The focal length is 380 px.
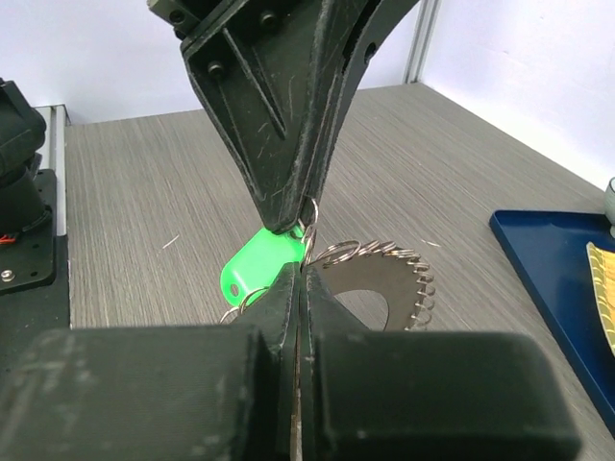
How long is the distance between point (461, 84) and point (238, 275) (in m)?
0.777

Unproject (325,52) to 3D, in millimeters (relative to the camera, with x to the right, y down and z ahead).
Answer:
(6, -64, 135)

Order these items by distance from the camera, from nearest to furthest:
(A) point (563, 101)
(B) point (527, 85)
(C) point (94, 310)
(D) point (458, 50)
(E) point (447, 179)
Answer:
(C) point (94, 310) → (E) point (447, 179) → (A) point (563, 101) → (B) point (527, 85) → (D) point (458, 50)

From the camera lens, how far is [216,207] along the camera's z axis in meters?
0.457

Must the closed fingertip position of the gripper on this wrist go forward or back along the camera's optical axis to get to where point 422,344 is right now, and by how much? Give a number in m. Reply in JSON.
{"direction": "back", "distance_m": 0.115}

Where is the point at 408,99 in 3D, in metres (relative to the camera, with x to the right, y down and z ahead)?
(0.201, -0.263, 0.755)

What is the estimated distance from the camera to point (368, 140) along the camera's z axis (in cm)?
61.4

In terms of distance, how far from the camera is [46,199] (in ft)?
1.428

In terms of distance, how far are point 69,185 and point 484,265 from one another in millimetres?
509

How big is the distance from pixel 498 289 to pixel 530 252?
84 millimetres

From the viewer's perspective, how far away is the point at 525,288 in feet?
1.300

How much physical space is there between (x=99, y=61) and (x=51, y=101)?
0.345 ft

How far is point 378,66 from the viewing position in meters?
0.840

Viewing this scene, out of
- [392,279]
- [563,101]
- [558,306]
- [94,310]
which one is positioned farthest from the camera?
[563,101]

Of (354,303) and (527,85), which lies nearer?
(354,303)

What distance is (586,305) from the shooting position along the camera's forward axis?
383 millimetres

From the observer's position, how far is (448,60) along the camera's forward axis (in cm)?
79.2

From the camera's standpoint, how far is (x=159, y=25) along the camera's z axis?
1.977 feet

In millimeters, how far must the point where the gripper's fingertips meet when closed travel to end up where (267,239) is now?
21

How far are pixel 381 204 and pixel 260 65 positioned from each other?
1.168 feet

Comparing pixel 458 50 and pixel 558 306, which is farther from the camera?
pixel 458 50

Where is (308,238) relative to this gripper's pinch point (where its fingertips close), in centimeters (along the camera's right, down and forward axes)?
(0.3, -1.5, 0.2)

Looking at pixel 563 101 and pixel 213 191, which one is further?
pixel 563 101

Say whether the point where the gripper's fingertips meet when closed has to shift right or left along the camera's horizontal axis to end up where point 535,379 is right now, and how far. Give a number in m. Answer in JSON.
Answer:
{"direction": "right", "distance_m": 0.022}

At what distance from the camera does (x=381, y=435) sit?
3.2 cm

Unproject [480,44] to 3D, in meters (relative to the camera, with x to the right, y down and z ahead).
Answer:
(0.331, -0.357, 0.717)

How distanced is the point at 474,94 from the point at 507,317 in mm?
547
